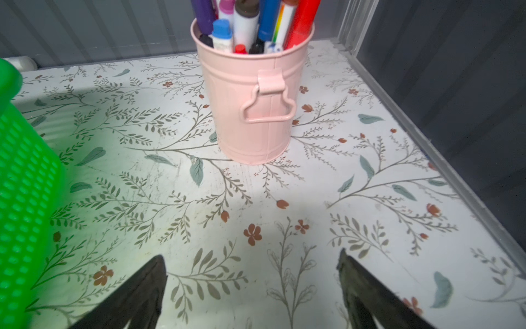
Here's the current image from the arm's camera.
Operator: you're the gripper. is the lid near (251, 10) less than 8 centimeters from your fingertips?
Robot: No.
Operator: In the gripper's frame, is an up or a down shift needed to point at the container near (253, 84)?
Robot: Up.
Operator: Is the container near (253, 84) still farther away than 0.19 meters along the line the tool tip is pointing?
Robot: No.
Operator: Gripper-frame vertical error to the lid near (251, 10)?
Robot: Up 11.6 centimeters.
